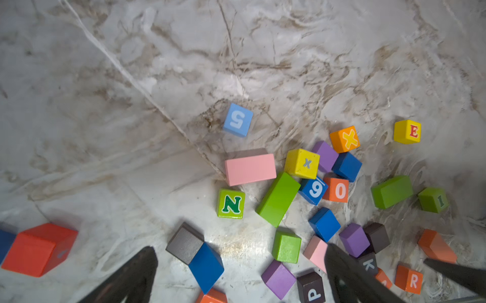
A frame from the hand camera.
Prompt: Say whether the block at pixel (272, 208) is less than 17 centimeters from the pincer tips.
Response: Yes.

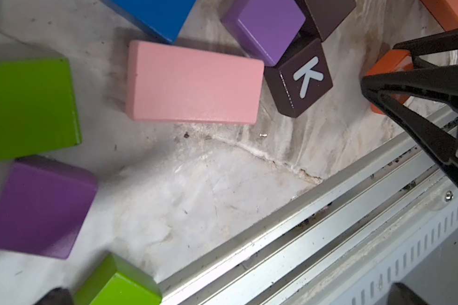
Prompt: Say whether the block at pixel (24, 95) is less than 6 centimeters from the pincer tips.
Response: No.

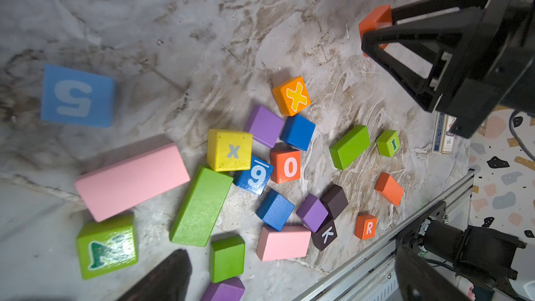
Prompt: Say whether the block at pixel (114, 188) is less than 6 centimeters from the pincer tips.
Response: No.

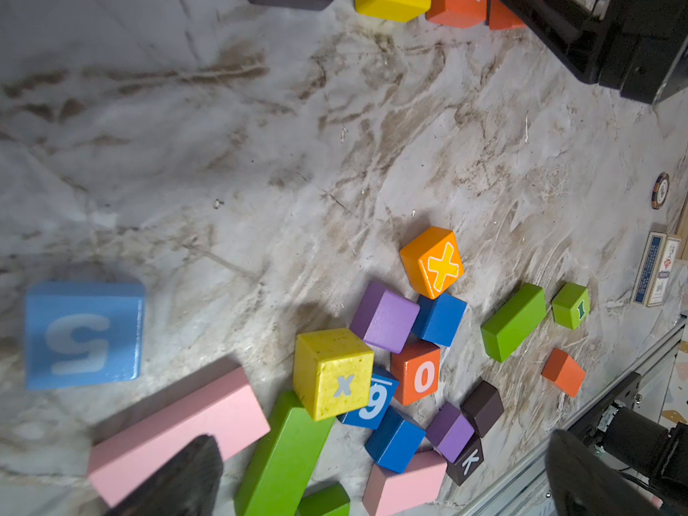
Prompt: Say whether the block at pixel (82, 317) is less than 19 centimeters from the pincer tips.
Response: Yes.

